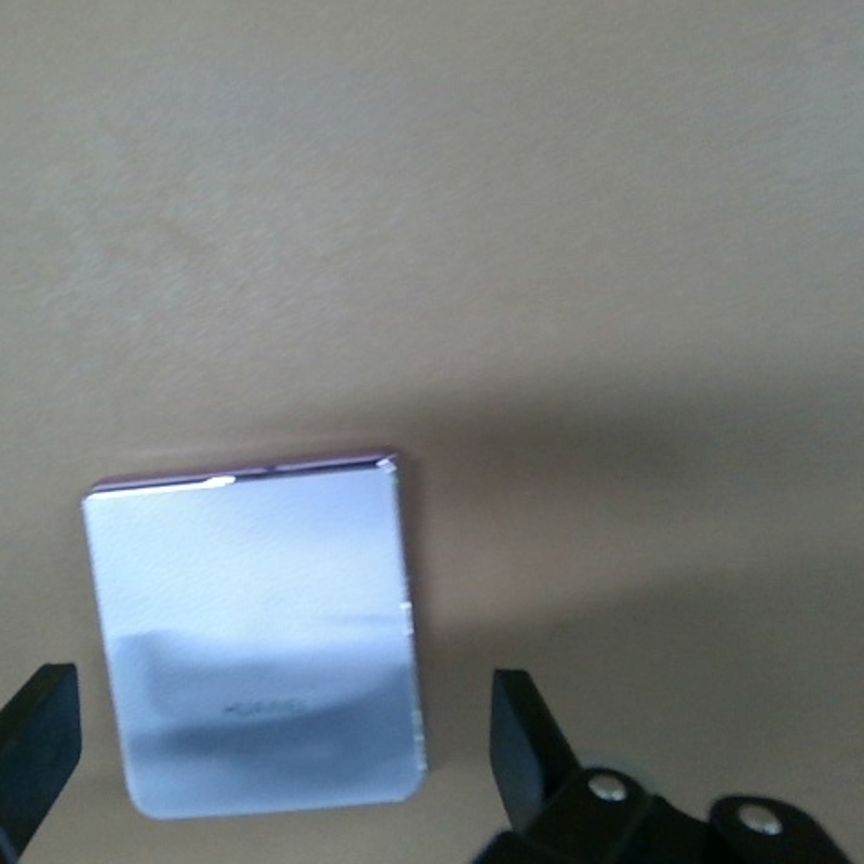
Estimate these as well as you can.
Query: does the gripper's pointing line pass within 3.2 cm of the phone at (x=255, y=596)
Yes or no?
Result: yes
